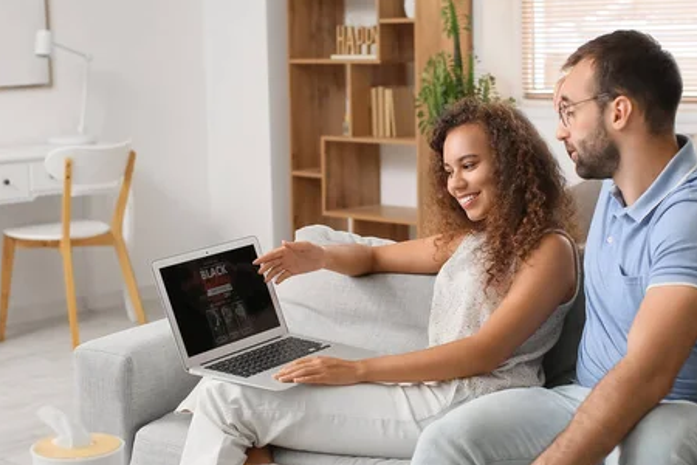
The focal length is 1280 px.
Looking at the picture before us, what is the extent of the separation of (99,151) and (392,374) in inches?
119

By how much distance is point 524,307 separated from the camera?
7.76ft

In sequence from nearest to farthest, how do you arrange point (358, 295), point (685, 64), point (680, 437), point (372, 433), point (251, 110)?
point (680, 437)
point (372, 433)
point (358, 295)
point (685, 64)
point (251, 110)

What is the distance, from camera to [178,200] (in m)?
6.42

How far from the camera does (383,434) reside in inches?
93.0

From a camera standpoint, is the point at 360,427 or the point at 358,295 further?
the point at 358,295

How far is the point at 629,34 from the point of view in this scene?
87.1 inches

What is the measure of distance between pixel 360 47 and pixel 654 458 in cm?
422

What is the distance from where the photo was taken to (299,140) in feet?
20.4

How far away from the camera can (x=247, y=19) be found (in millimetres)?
6243

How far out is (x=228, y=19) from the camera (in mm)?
6348

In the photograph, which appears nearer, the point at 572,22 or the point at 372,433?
the point at 372,433

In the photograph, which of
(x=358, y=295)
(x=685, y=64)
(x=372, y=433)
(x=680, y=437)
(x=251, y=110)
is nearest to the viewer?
(x=680, y=437)

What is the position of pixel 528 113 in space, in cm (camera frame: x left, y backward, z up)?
(-78, -555, 51)

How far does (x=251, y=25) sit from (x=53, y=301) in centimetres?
161

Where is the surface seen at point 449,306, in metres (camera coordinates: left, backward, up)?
(-0.20, -2.54, -0.15)

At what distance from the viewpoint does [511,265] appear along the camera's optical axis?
2445mm

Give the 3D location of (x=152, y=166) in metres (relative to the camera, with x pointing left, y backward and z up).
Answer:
(0.95, -6.28, 0.32)

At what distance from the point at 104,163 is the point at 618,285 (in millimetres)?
3331

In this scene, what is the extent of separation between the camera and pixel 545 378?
2.59 metres

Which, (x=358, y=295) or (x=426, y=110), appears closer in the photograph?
(x=358, y=295)

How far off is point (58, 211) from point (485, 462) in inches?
163

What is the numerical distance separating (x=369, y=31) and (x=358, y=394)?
3.72 metres
